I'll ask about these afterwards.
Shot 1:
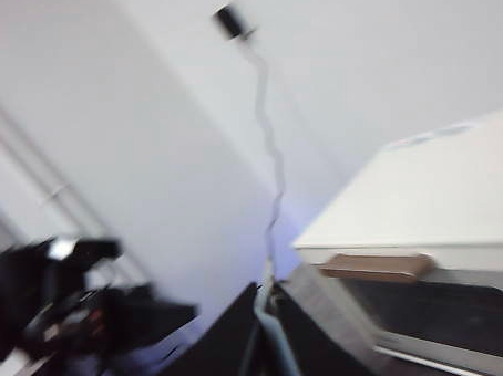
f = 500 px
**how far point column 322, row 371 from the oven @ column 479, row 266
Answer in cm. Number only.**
31

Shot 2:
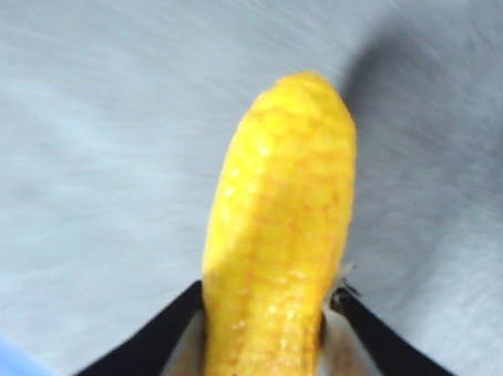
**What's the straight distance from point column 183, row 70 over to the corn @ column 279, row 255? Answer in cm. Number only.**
9

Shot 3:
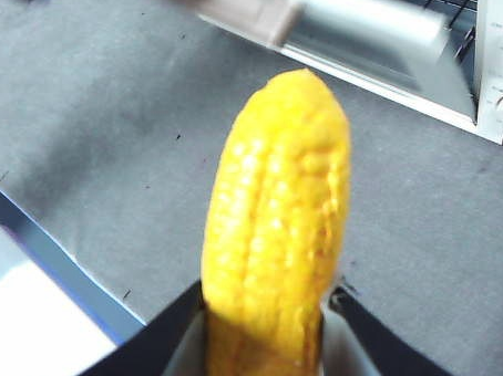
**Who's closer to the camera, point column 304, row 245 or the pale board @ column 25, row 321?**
point column 304, row 245

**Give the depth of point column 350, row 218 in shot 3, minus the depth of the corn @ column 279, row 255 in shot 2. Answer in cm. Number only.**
30

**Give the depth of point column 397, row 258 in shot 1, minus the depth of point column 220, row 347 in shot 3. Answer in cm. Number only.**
30

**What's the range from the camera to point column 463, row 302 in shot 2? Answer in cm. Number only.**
17

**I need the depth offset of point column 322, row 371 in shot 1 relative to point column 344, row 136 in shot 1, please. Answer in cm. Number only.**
-105

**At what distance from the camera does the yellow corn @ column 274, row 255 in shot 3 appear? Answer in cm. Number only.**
11

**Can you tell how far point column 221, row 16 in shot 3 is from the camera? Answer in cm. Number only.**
29

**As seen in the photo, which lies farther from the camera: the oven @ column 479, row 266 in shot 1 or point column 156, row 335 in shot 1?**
point column 156, row 335 in shot 1

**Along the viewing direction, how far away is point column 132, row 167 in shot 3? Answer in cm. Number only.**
50

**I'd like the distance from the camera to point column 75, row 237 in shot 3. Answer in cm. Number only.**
49

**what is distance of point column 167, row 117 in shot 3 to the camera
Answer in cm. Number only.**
51

